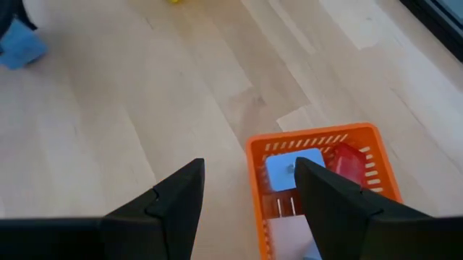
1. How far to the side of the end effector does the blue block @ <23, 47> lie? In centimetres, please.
24.1 cm to the left
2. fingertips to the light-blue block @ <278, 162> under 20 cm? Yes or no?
Yes
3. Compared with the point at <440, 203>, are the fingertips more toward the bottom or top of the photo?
Top
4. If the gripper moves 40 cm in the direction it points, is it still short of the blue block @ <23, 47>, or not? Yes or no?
No
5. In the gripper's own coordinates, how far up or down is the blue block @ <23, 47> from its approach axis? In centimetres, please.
5.0 cm up
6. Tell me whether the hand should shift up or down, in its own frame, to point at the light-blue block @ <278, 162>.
Down
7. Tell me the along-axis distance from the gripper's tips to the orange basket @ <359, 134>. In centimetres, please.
9.1 cm
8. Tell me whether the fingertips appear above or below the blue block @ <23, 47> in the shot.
Below
